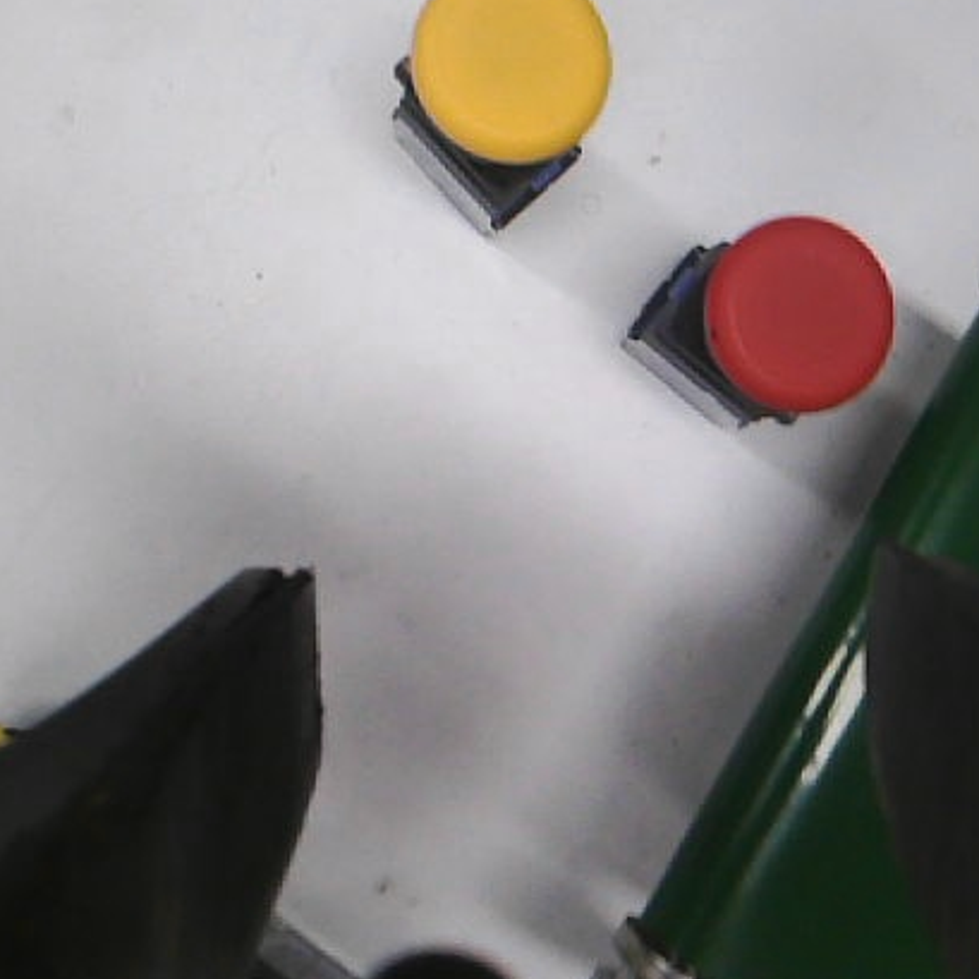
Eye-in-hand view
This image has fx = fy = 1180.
How far are the yellow button at (511, 44) and the red button at (798, 290) from each other? Answer: roughly 7.3 centimeters
How wide is the red button at (798, 290), for grasping purposes? Answer: roughly 3.8 centimeters
Can you tell how far the red button at (798, 290) is from the camera? Answer: roughly 23.3 centimeters
